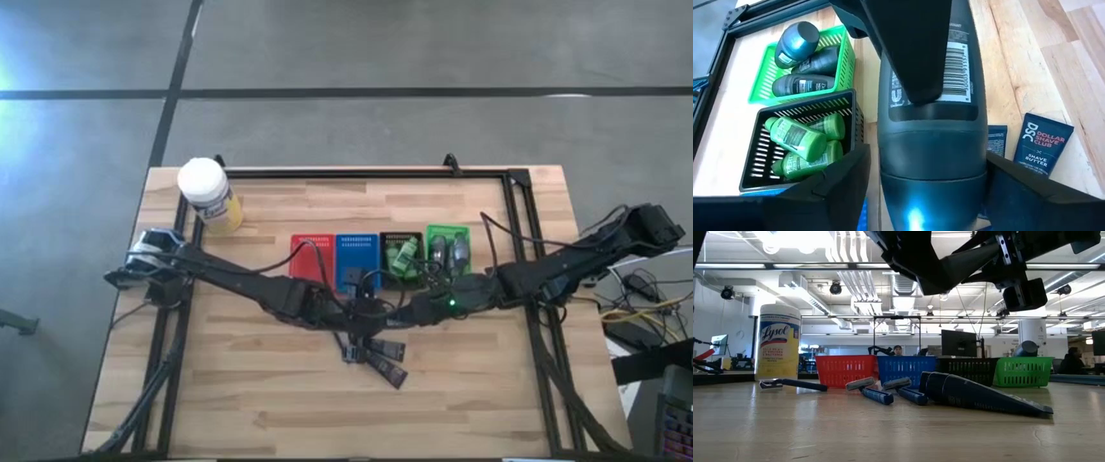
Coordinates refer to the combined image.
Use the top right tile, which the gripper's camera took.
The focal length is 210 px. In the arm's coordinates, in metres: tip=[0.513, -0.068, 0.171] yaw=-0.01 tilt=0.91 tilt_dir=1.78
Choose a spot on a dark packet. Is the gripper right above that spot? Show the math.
Dark packet: pixel (1039, 140)
Where the gripper would land: (919, 153)
Gap right in the picture ≈ 0.103 m
Gap up in the picture ≈ 0.047 m
Picture right, in the arm's axes = (cos(yaw), sin(yaw)) = (cos(-0.01), sin(-0.01)) = (1.000, -0.010)
Picture up, in the arm's axes = (-sin(yaw), cos(yaw)) = (0.010, 1.000)
Move = gap right · picture right + gap up · picture up = 0.103 · (1.000, -0.010) + 0.047 · (0.010, 1.000) = (0.103, 0.046) m
Target = tip + move = (0.513, -0.068) + (0.103, 0.046) = (0.616, -0.022) m
Distance to move = √(0.103² + 0.046²) = 0.113 m
Lined up (within 0.02 m)? 0.113 ≥ 0.02, so no
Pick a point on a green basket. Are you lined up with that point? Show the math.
Green basket: pixel (756, 90)
Where the gripper would land: (919, 153)
Gap right in the picture ≈ -0.259 m
Gap up in the picture ≈ 0.155 m
Picture right, in the arm's axes = (cos(yaw), sin(yaw)) = (cos(-0.01), sin(-0.01)) = (1.000, -0.010)
Picture up, in the arm's axes = (-sin(yaw), cos(yaw)) = (0.010, 1.000)
Move = gap right · picture right + gap up · picture up = -0.259 · (1.000, -0.010) + 0.155 · (0.010, 1.000) = (-0.257, 0.158) m
Target = tip + move = (0.513, -0.068) + (-0.257, 0.158) = (0.256, 0.090) m
Distance to move = √((-0.257)² + 0.158²) = 0.302 m
Lined up (within 0.02 m)? 0.302 ≥ 0.02, so no
